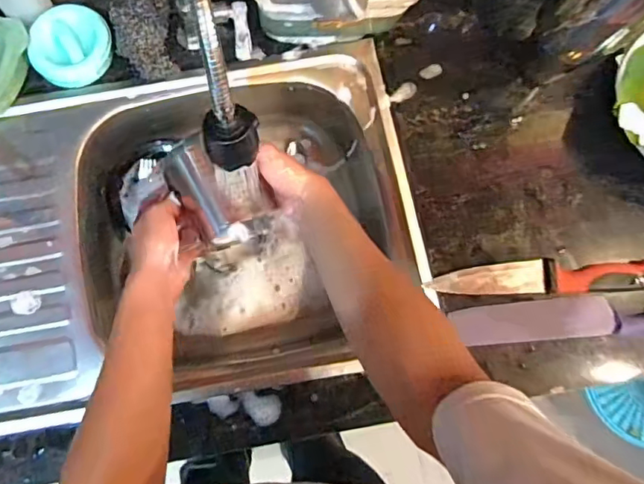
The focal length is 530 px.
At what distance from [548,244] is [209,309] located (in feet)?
1.42

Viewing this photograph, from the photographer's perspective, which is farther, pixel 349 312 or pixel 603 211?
pixel 603 211

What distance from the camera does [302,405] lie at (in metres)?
0.61

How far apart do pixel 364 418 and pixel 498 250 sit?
0.25 m

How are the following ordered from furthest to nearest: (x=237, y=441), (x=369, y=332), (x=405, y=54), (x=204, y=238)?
(x=405, y=54), (x=237, y=441), (x=204, y=238), (x=369, y=332)

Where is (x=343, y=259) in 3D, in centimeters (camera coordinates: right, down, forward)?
(1.7, 1.6, 51.7)

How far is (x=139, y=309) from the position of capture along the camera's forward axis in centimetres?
47.4

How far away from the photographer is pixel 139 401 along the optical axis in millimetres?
443

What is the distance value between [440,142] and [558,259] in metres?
0.19

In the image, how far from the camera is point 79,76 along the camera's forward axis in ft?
1.99

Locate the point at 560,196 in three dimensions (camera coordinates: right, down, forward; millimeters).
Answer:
(283, -58, 700)

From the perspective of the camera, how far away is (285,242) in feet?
2.49

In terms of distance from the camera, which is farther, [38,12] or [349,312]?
[38,12]

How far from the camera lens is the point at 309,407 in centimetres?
60.8

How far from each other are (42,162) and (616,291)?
27.54 inches

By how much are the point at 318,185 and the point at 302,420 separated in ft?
0.86

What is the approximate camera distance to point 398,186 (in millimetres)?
662

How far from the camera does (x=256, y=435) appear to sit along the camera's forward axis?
0.60 metres

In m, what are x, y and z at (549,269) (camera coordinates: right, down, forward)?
(0.258, 0.029, 0.672)

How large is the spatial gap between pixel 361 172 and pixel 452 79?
164mm

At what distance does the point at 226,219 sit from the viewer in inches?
21.24

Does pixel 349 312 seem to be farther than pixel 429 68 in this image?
No

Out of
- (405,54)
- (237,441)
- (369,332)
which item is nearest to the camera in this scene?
(369,332)
